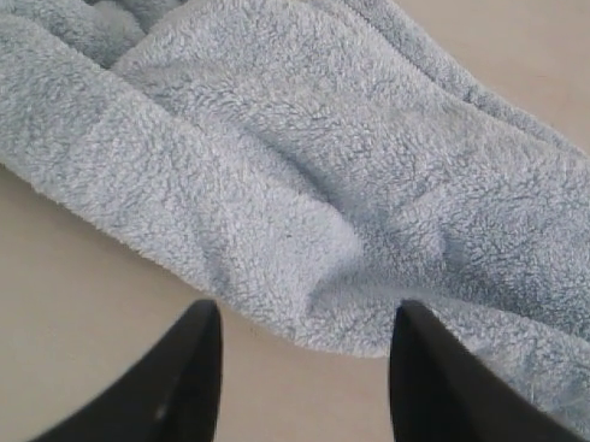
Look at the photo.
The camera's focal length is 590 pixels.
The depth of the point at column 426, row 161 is 23.5 centimetres.
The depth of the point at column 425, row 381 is 9.7 centimetres.
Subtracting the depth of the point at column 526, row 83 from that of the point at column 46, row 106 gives -7.1 centimetres.
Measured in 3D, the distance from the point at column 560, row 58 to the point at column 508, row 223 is 11.3 centimetres.
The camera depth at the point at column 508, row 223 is 24.9 centimetres.
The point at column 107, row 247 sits 28.3 centimetres from the camera.
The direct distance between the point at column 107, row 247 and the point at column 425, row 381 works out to 21.5 centimetres.
